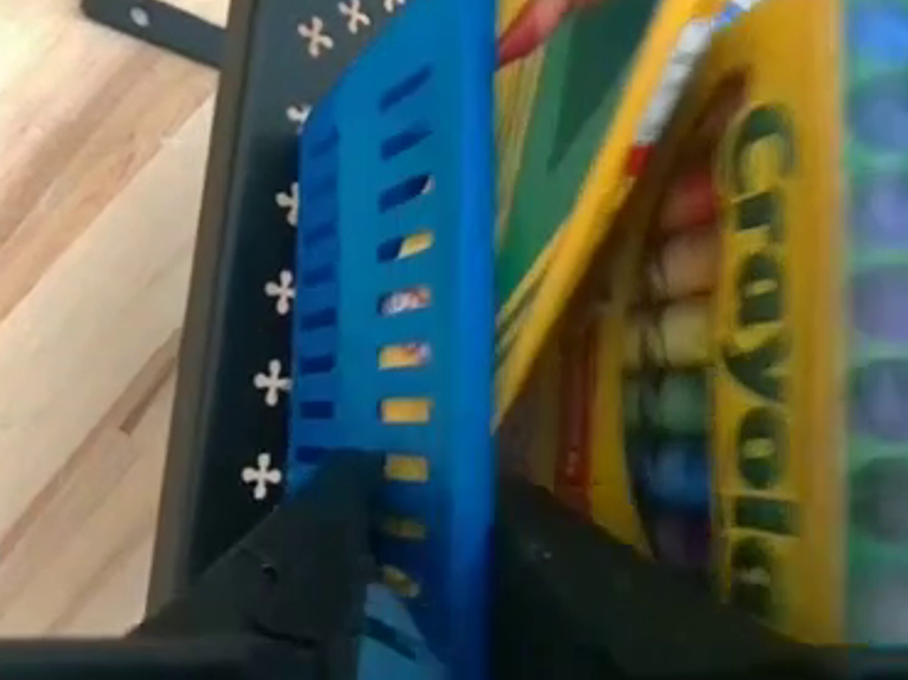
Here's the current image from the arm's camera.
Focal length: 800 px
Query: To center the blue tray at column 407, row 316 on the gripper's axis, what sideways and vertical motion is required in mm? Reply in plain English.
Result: The move is 3 mm to the left and 22 mm up.
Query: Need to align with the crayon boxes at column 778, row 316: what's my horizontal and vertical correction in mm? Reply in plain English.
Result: Jog 30 mm to the right and 32 mm up.
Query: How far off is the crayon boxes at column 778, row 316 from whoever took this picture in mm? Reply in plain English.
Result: Maybe 74 mm.
